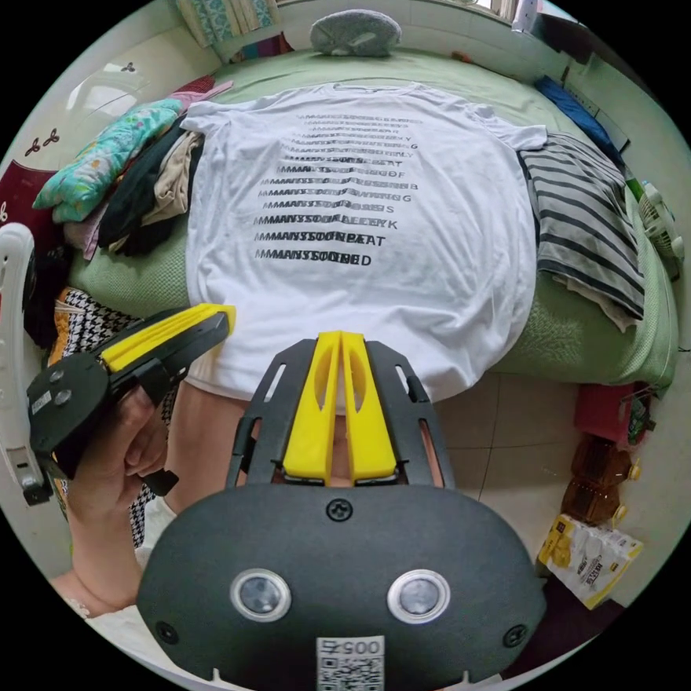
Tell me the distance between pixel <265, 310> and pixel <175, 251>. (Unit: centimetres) It's about 25.9cm.
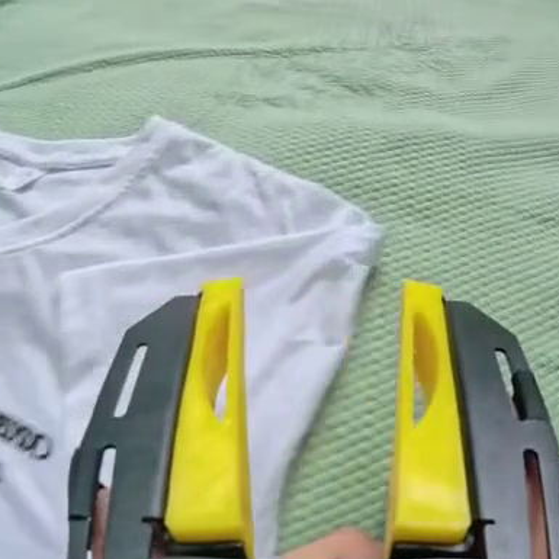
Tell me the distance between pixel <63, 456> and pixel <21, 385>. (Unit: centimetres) It's about 5.8cm.
